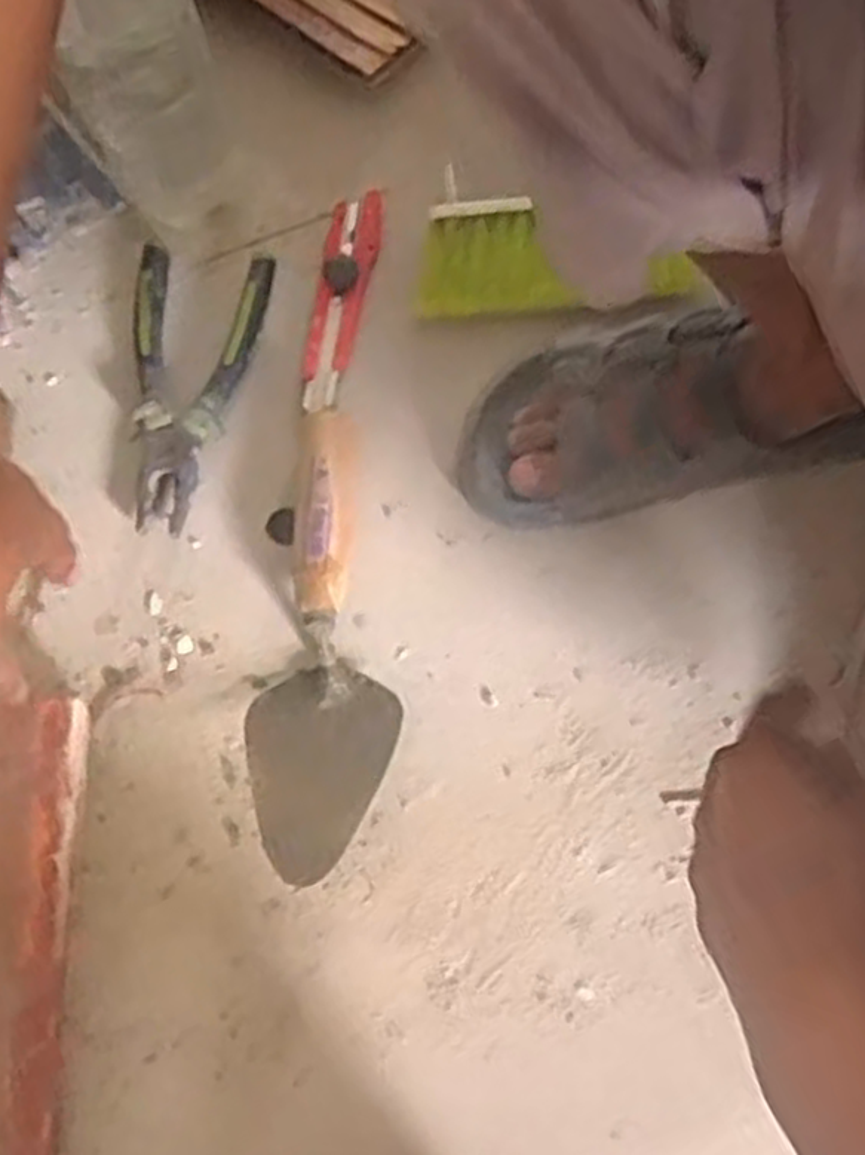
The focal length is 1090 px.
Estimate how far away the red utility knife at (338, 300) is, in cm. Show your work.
Edges: (367, 190), (308, 413)
True span across the line of sight ≈ 14.7 cm
Span in pixels = √((367 − 308)² + (413 − 190)²) = 231 px
Depth = focal length × true span / span in pixels = 1090 × 14.7 / 231 = 69.4 cm
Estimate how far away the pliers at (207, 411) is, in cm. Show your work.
Edges: (269, 255), (140, 531)
True span across the line of sight ≈ 19.0 cm
Span in pixels = √((269 − 140)² + (531 − 255)²) = 305 px
Depth = focal length × true span / span in pixels = 1090 × 19.0 / 305 = 67.9 cm
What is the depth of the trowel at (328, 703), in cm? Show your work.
Edges: (346, 428), (264, 851)
True span across the line of sight ≈ 24.8 cm
Span in pixels = √((346 − 264)² + (851 − 428)²) = 431 px
Depth = focal length × true span / span in pixels = 1090 × 24.8 / 431 = 62.7 cm
